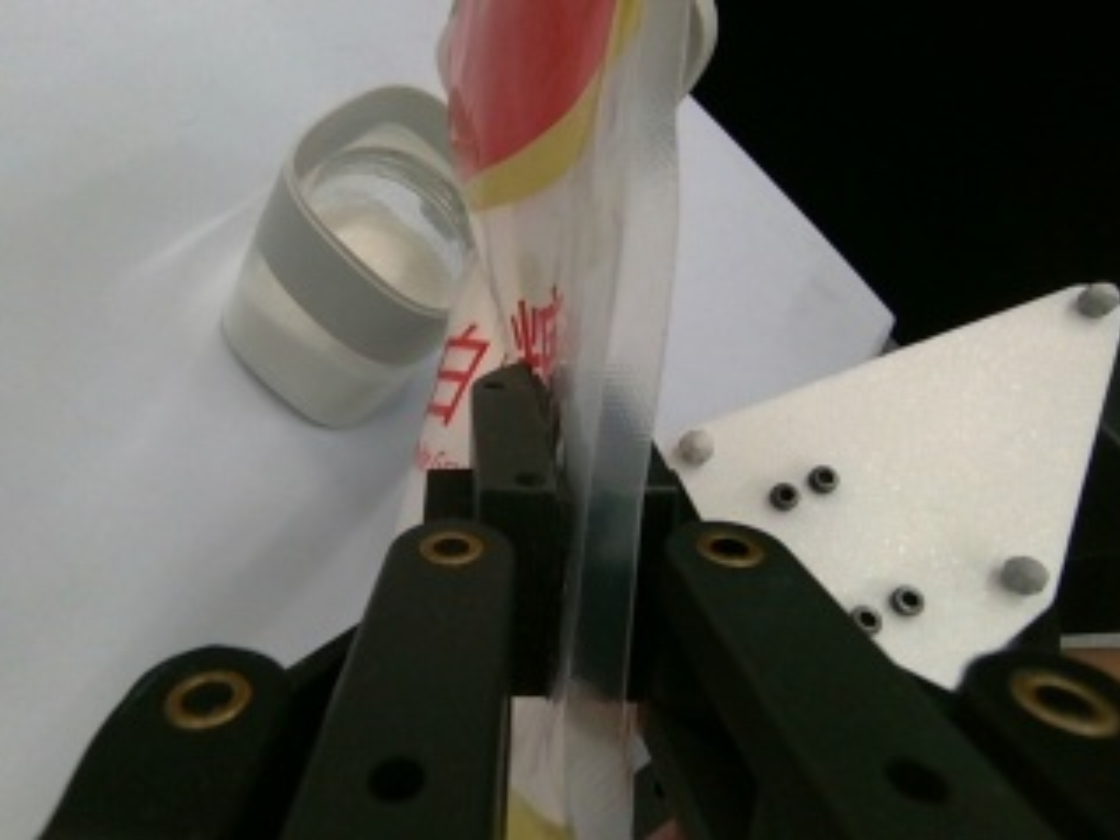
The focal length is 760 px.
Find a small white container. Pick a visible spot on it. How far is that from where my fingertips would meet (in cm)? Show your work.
Where the fingertips would meet: at (534, 463), depth ≈ 11.2 cm
Small white container: at (355, 278), depth ≈ 21.6 cm
Ahead = object depth - fingertip depth = 21.6 - 11.2 = 10.4 cm
Right of the fingertips ≈ -4.1 cm
Down from the fingertips ≈ -4.6 cm
Straight-line distance = √(ahead² + right² + down²) = √(10.4² + (-4.1)² + (-4.6)²) = 12.1 cm
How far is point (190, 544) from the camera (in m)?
0.264
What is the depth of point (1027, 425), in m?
0.119
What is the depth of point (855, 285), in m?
0.500
